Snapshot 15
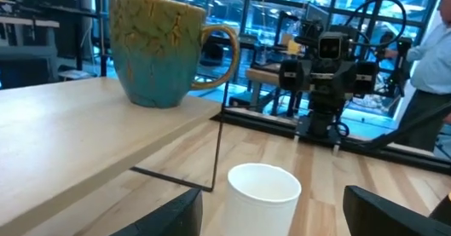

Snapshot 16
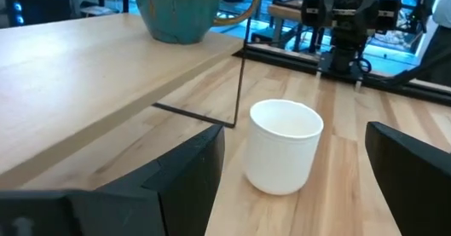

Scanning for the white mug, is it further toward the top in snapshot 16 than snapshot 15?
Yes
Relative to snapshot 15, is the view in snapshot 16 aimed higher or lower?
Lower
